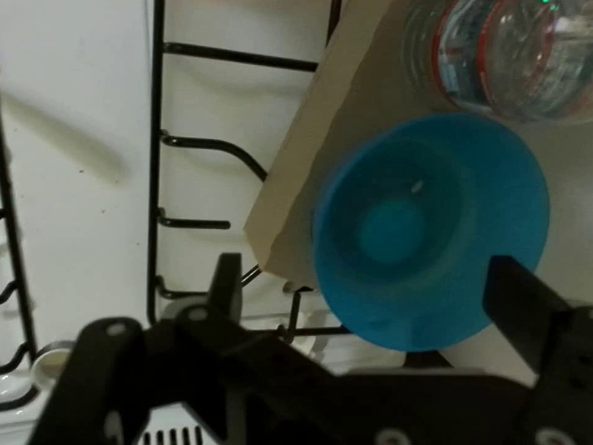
[request] which is nearer, the bowl at (422, 240) or the surface at (549, 406)
Answer in a sentence.
[reply] It looks like the surface at (549, 406) is nearer.
[request] closer to camera: the surface at (146, 39) or the surface at (553, 89)? Tell me briefly.
[reply] The surface at (553, 89).
[request] If I'm looking through this camera, how far away is the box at (304, 167), in m? Tell me briefly.
[reply] About 0.26 meters.
[request] Distance of the box at (304, 167) relative to the bowl at (422, 240), in m? Tell me briefly.
[reply] Approximately 0.09 meters.
[request] camera distance: the surface at (508, 298) less than the surface at (458, 283)? Answer yes or no.
[reply] Yes
[request] Ranking the surface at (305, 42) and the surface at (373, 251) by distance from the camera, which comes out farther? Answer in a sentence.
[reply] It would be the surface at (305, 42).
